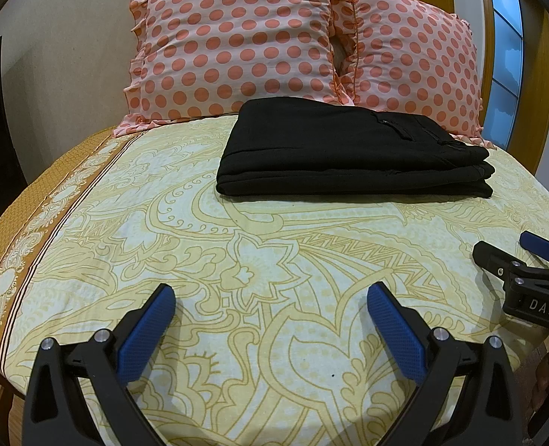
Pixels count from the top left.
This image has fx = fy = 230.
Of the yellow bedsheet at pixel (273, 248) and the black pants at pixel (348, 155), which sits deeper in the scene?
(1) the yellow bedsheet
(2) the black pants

2

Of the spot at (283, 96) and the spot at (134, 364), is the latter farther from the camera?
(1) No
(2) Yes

1

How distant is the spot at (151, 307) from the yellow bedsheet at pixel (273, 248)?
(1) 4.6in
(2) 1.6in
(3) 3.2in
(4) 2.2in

3

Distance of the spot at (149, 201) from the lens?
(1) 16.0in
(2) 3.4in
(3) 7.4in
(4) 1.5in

3

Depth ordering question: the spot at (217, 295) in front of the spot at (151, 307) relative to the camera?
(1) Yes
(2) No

2

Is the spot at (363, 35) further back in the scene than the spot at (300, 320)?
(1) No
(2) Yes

2

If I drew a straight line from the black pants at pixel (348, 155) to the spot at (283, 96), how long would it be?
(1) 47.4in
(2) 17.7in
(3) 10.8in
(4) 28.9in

3

